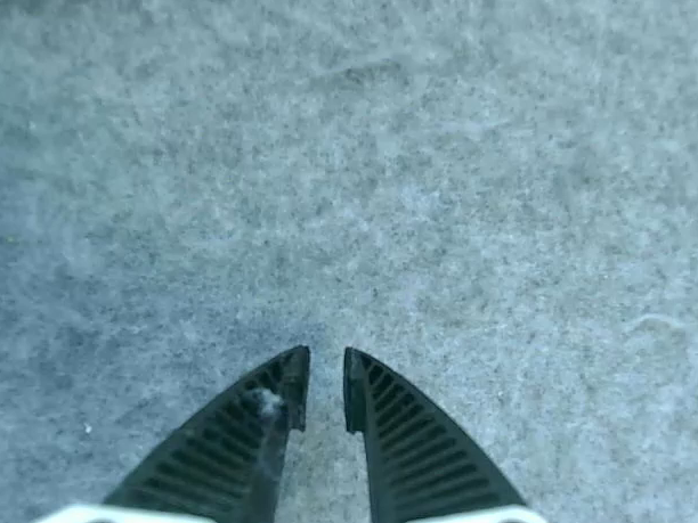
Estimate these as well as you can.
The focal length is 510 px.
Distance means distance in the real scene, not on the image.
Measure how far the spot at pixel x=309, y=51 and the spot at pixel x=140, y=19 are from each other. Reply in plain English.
Straight-line distance, the spot at pixel x=309, y=51 to the spot at pixel x=140, y=19: 5.3 cm.
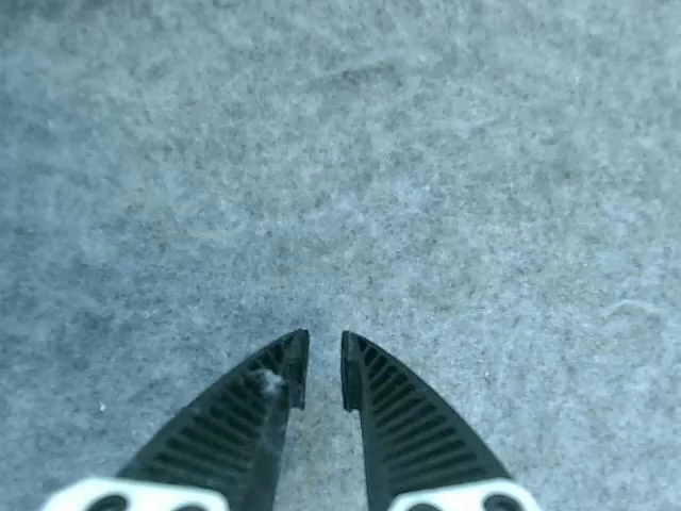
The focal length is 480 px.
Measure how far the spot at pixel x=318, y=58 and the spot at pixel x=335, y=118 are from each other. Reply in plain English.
Straight-line distance, the spot at pixel x=318, y=58 to the spot at pixel x=335, y=118: 2.3 cm.
